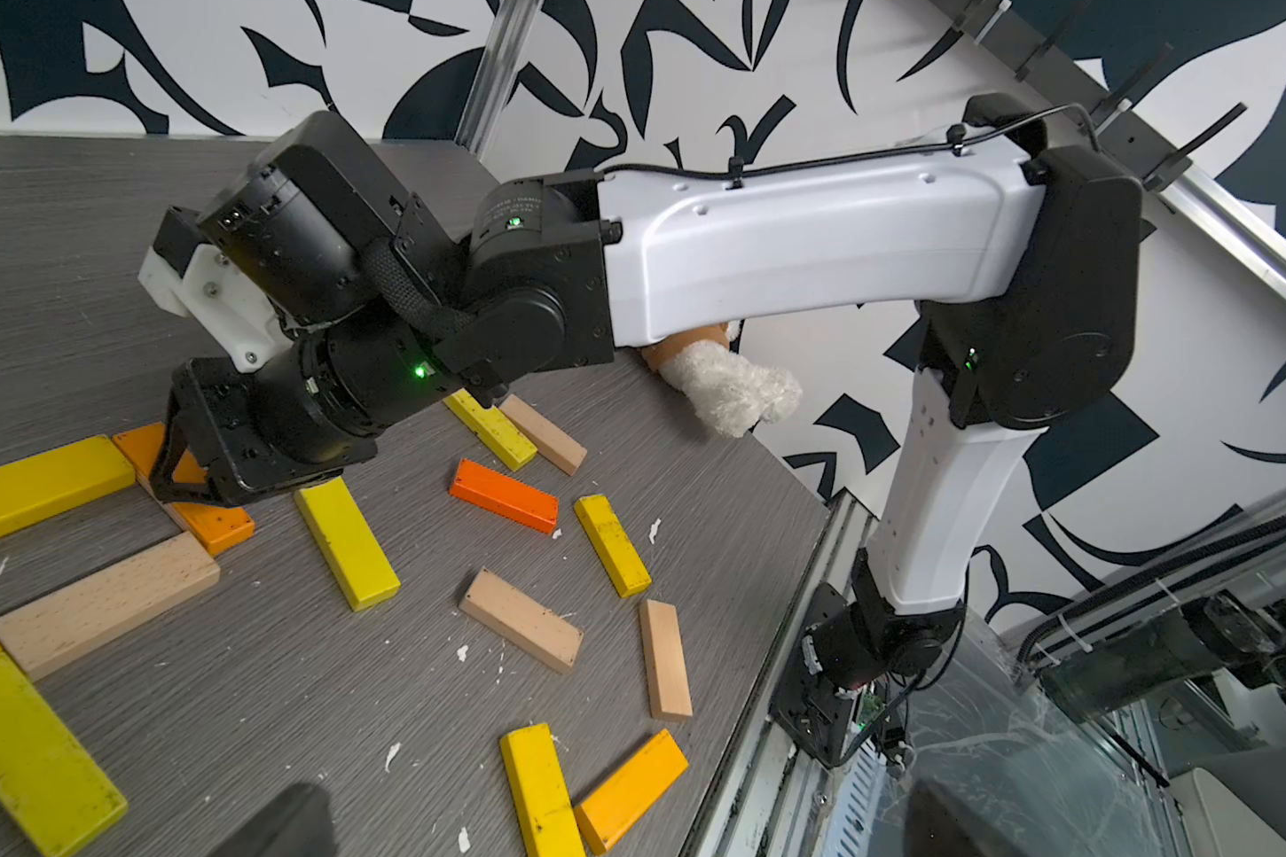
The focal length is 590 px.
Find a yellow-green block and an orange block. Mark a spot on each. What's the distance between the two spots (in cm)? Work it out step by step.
Yellow-green block: pixel (22, 750), depth ~ 25.0 cm
Orange block: pixel (483, 487), depth ~ 47.6 cm
Offset across the image ~ 18.2 cm
Depth offset = 47.6 - 25.0 = 22.6 cm
Distance = sqrt(offset across the image**2 + depth offset**2) = sqrt(18.2**2 + 22.6**2) = 29.0 cm
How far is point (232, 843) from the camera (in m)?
0.077
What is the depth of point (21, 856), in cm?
24.5
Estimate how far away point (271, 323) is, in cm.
30.2
